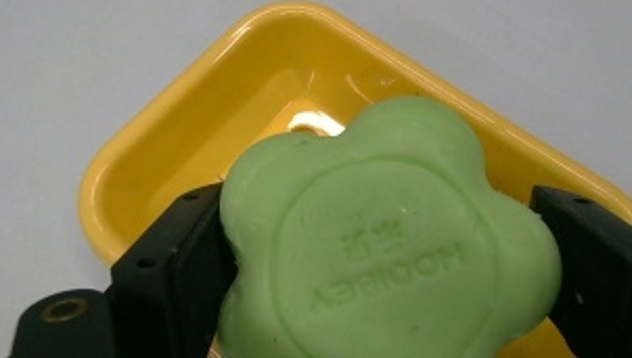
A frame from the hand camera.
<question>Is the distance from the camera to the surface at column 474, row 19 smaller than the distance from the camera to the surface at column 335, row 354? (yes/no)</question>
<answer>no</answer>
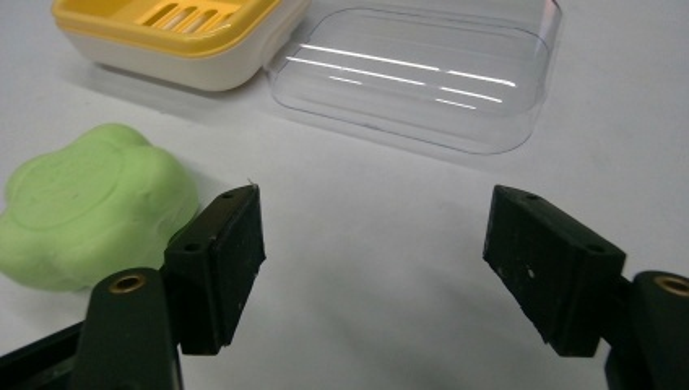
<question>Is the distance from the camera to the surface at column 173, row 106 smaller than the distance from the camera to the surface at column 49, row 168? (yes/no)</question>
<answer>no</answer>
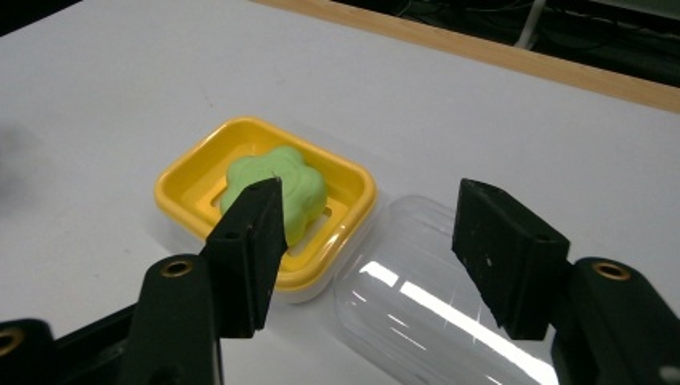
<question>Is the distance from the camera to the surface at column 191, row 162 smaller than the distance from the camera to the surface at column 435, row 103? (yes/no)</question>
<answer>yes</answer>
